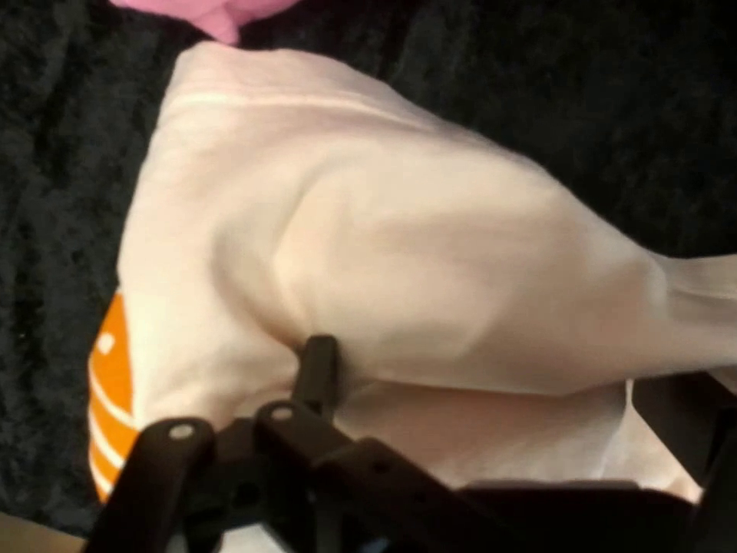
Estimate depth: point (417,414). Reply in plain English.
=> Point (417,414) lies at roughly 0.150 meters from the camera.
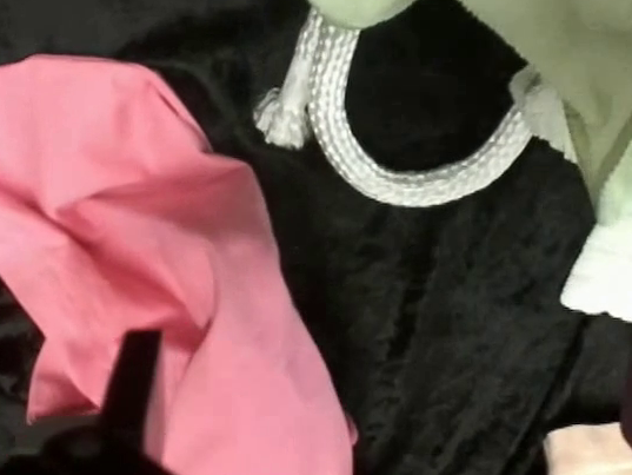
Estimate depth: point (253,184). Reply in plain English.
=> Point (253,184) lies at roughly 0.327 meters from the camera.
